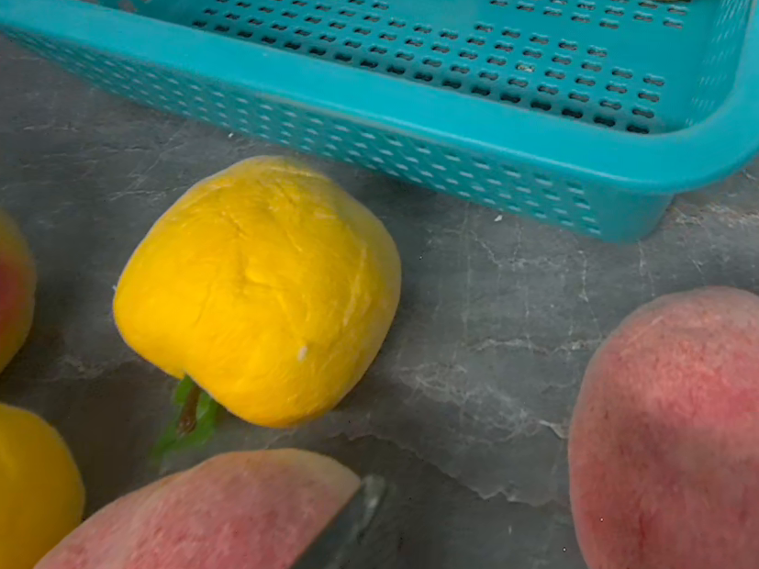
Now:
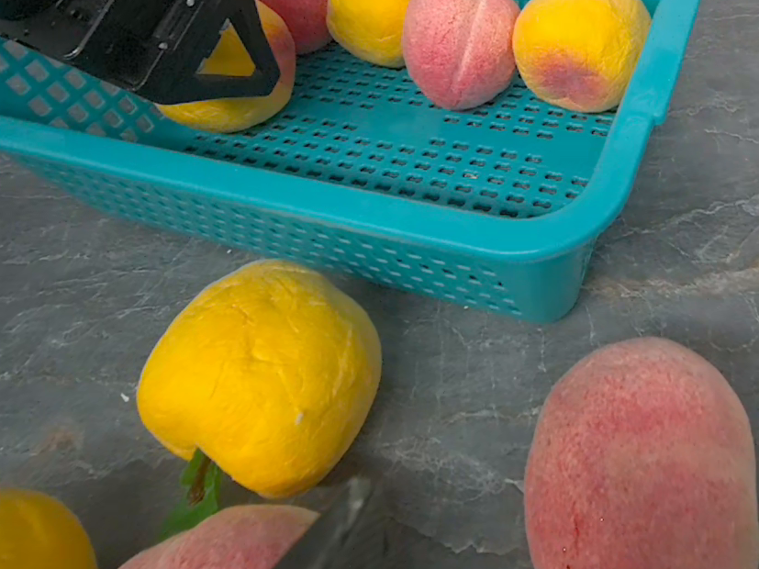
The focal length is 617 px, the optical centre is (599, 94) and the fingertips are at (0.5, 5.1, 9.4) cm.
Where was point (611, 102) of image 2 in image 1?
out of view
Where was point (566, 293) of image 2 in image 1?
[651, 220]
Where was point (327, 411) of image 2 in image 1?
[336, 343]
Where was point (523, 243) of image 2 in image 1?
[636, 168]
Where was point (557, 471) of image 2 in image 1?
[617, 453]
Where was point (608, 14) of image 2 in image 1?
out of view
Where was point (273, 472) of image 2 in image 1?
[273, 407]
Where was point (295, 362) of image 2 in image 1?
[298, 287]
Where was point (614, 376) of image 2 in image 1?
[691, 343]
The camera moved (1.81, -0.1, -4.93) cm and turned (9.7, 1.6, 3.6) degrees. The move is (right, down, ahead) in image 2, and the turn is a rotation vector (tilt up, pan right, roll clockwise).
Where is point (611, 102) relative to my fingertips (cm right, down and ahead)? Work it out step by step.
In image 1: out of view, so can't triangulate
Estimated depth ≈ 34.5 cm
Right of the camera = (x - centre x) × depth / focal length = (611 - 599) × 34.5 / 617 = 0.7 cm
Down from the camera = (y - centre y) × depth / focal length = (102 - 94) × 34.5 / 617 = 0.4 cm
Offset = (right, down, depth) - fingertips = (0.7, 0.4, 34.5) - (0.5, 5.1, 9.4) = (0.2, -4.7, 25.1) cm
If I closed now, would that point be between the fingertips? no
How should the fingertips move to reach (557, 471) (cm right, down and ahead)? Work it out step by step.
In image 1: (617, 453)
Lens distortion: small
Corrected for the turn = (617, 453) rotated by (-9.7, -1.6, -3.6) degrees = (630, 608)
Parallax in y = 608 - 471 = 137 px
Pixels from centre = 608 - 94 = 514 px
Depth = (focal length × move down - pixels from centre × move ahead) / parallax = (617 × (-0.1) - 514 × (-4.93)) / 137 = (-61.7 - (-2534.02)) / 137 = 2472.32 / 137 = 18.0 cm
Right of the camera ≈ -1.2 cm
Down from the camera ≈ 10.3 cm
Offset = (right, down, depth) - fingertips = (-1.2, 10.3, 18.0) - (0.5, 5.1, 9.4) = (-1.7, 5.2, 8.6) cm
If I closed now, would that point be between the fingertips? no
